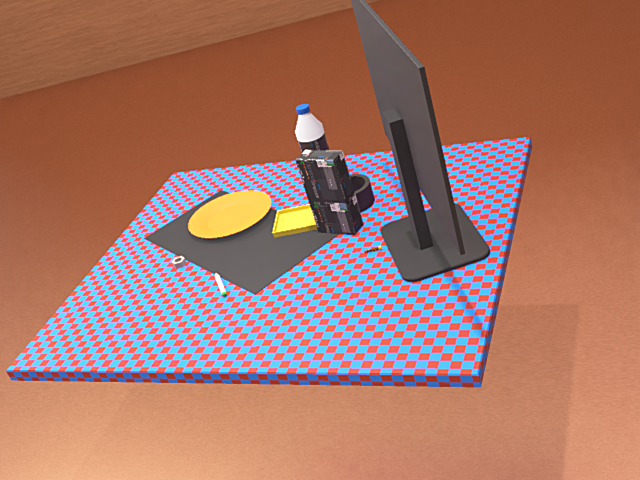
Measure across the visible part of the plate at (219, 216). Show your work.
True span ≈ 19.6 cm
Edge pixels: (188, 227), (270, 200)
Span in the image = √((270 − 188)² + (227 − 200)²) = 86 px
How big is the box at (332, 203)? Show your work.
True span ≈ 18.2 cm
Edge pixels: (317, 150), (341, 233)
Span in the image = √((341 − 317)² + (233 − 150)²) = 86 px
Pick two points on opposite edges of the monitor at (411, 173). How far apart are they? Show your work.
True span ≈ 52.8 cm
Edge pixels: (356, 20), (446, 271)
Span in the image = √((446 − 356)² + (271 − 20)²) = 267 px
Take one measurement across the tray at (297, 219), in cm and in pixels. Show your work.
True span ≈ 8.7 cm
Edge pixels: (274, 224), (312, 216)
Span in the image = √((312 − 274)² + (224 − 216)²) = 39 px
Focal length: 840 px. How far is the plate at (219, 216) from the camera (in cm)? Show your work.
Distance from the camera = focal length × true span / span in the image = 840 × 19.6 / 86 = 191.4 cm
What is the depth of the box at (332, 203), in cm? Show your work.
Distance from the camera = focal length × true span / span in the image = 840 × 18.2 / 86 = 177.8 cm
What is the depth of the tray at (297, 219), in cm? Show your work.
Distance from the camera = focal length × true span / span in the image = 840 × 8.7 / 39 = 187.4 cm
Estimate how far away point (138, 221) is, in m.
2.057
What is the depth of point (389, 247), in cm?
163.7
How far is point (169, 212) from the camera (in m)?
2.052
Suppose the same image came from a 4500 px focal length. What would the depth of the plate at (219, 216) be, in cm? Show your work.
Distance from the camera = focal length × true span / span in the image = 4500 × 19.6 / 86 = 1025.6 cm
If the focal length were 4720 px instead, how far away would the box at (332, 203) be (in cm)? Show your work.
Distance from the camera = focal length × true span / span in the image = 4720 × 18.2 / 86 = 998.9 cm
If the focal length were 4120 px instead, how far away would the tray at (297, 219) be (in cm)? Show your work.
Distance from the camera = focal length × true span / span in the image = 4120 × 8.7 / 39 = 919.1 cm
